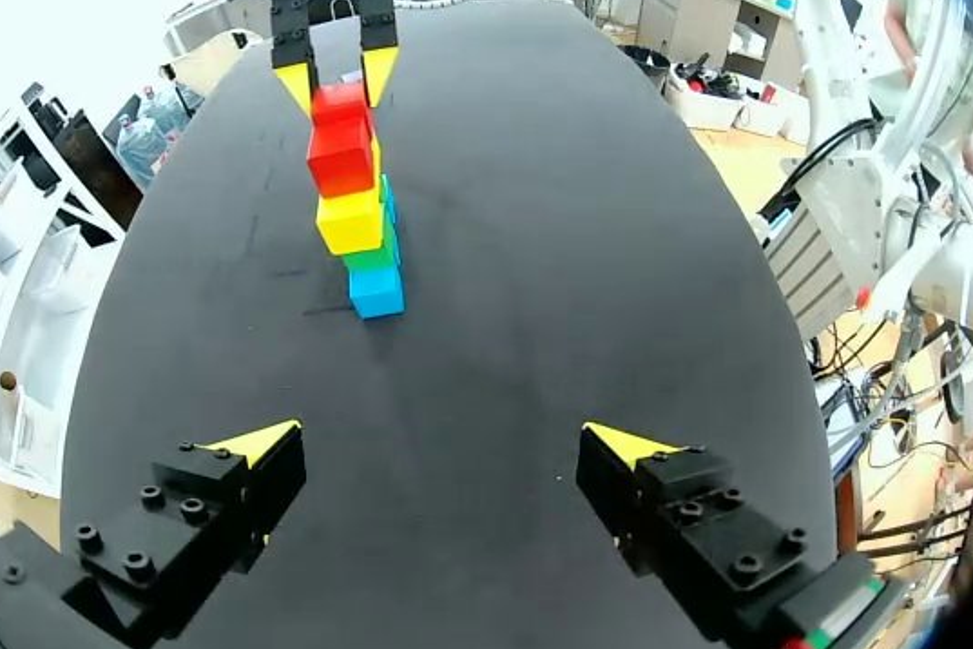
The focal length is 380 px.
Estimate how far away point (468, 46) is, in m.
0.48
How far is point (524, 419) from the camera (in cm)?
21.6
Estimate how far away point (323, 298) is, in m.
0.28
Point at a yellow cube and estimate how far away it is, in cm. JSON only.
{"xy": [352, 218], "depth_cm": 19.6}
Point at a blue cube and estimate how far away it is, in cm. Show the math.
Location: (375, 289)
Edge pixels: (350, 295), (402, 291)
Size in the image = sqrt((402 - 350)^2 + (295 - 291)^2) = 52 px
Physical size: about 3.4 cm
Distance from the camera = focal length * physical size / size in the image = 380 * 3.4 / 52 = 24.8 cm
